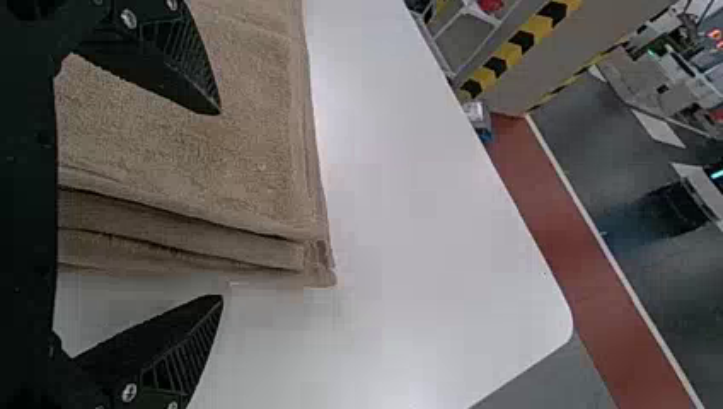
pixel (75, 270) z distance from camera: 16.8 cm
the towel located at (196, 142) z distance from camera: 22.7 cm
line length the towel located at (196, 142) to pixel (75, 270): 9.5 cm
camera distance difference pixel (669, 293) vs pixel (630, 317): 50.1 cm
